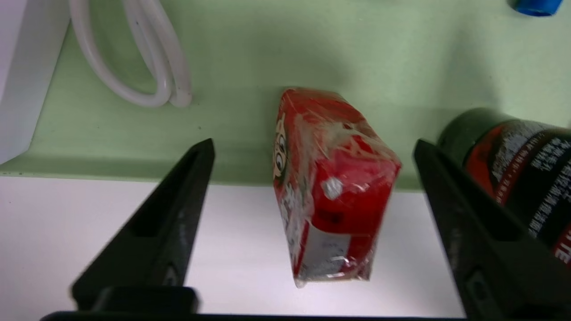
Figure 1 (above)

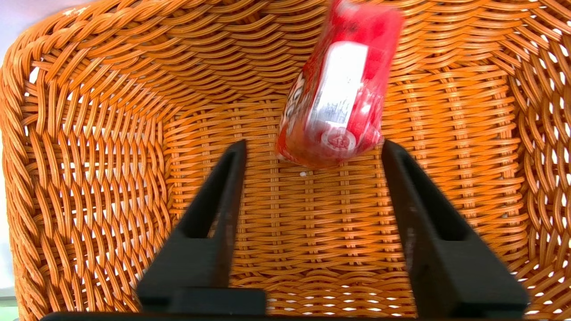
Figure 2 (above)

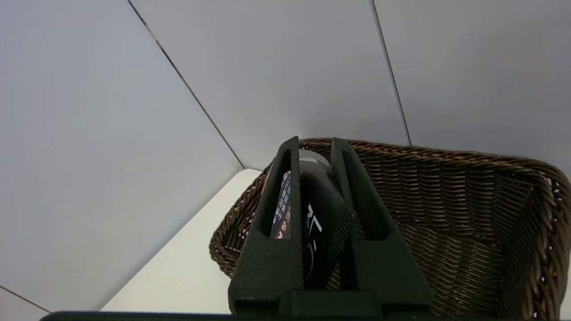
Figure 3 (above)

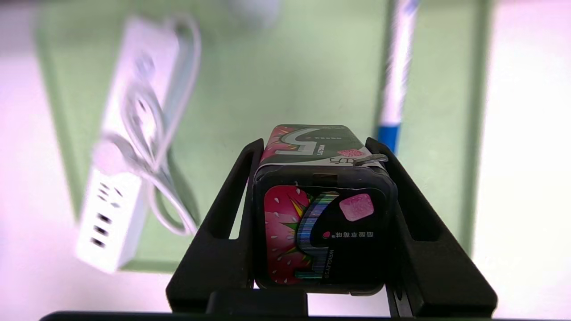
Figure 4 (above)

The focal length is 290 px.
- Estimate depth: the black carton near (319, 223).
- Approximately 9.8 centimetres.
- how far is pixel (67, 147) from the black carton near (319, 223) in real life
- Approximately 33.1 centimetres.
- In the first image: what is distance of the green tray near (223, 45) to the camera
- Approximately 14.8 centimetres.
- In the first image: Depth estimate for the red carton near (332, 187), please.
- Approximately 7.8 centimetres.
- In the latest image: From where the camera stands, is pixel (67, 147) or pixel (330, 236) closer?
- Pixel (330, 236).
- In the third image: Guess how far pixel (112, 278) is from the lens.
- Approximately 51.6 centimetres.
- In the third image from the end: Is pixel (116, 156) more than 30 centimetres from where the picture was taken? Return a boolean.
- False
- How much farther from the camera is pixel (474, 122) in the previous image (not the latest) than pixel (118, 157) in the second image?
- 5.2 centimetres.
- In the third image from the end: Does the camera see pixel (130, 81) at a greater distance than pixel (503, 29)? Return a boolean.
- True
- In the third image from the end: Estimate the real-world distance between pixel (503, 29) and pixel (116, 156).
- Approximately 24.1 centimetres.
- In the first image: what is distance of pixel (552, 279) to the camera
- Approximately 6.9 centimetres.
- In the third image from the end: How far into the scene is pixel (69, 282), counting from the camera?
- Approximately 15.3 centimetres.
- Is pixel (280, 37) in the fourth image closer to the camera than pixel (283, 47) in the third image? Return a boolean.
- True
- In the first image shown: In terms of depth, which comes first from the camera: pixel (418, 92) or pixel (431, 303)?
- Pixel (418, 92).
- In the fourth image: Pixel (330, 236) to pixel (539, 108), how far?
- Approximately 23.6 centimetres.
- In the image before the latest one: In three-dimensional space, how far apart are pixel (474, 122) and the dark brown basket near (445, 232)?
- Approximately 13.9 centimetres.
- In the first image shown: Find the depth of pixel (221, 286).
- Approximately 21.6 centimetres.
